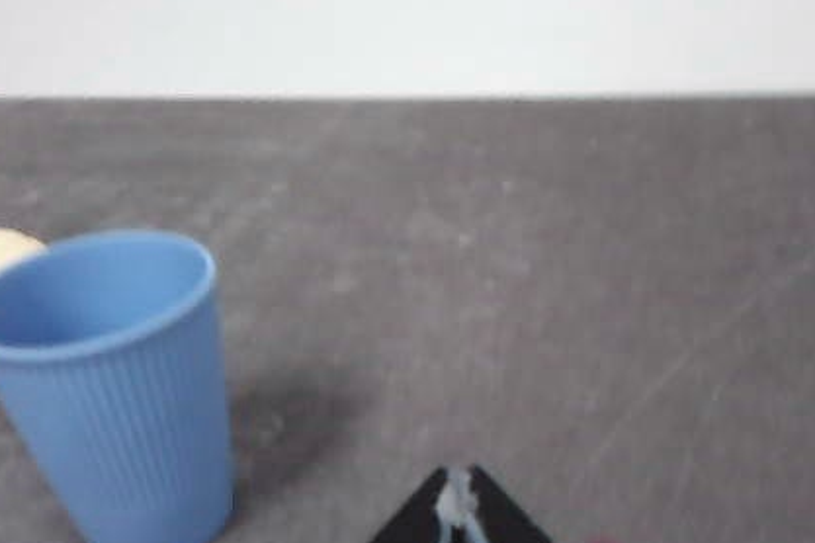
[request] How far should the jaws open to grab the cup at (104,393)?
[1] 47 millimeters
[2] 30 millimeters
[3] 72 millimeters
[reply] [3] 72 millimeters
